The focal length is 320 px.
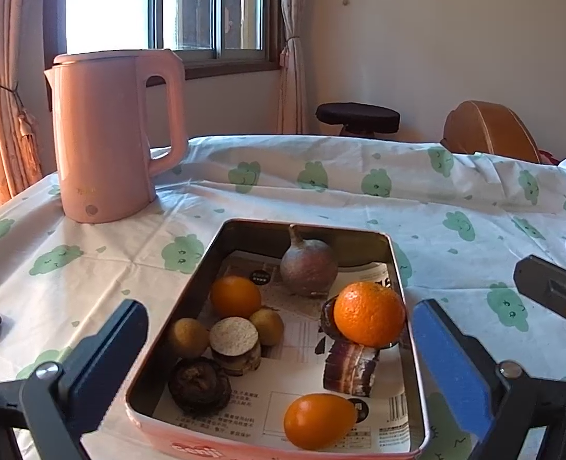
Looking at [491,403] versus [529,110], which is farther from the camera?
[529,110]

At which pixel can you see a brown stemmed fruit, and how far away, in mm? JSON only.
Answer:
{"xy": [308, 265], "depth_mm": 244}

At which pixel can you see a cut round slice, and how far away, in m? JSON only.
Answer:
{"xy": [235, 337], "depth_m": 0.190}

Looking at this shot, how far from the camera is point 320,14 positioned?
2150 millimetres

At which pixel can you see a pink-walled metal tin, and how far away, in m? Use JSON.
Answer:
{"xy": [277, 455], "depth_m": 0.114}

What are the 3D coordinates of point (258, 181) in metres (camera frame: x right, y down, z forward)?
(-0.034, -0.066, 0.437)

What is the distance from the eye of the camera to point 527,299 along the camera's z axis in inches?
9.76

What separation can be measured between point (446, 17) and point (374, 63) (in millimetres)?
732

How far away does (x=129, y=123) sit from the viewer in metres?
0.343

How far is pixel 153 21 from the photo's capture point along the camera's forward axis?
1141 millimetres

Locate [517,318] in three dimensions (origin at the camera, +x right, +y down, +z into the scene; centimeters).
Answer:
(21.8, 8.6, 23.0)

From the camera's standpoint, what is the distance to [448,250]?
326mm

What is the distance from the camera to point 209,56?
162.3cm

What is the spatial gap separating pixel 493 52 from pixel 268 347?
8.762 ft

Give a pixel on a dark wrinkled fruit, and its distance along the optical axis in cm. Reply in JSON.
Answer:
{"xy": [199, 382], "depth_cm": 16.4}

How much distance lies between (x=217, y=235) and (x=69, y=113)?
0.243 m

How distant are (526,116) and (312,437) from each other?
9.149 feet

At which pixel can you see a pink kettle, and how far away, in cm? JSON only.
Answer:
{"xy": [109, 135], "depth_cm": 33.0}

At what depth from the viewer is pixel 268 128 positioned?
7.473 ft

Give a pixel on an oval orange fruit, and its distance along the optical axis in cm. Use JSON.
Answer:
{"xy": [318, 421], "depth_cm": 14.2}

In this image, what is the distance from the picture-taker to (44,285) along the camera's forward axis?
25.0 cm

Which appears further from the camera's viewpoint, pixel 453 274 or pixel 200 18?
pixel 200 18

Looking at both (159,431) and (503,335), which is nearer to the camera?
(159,431)
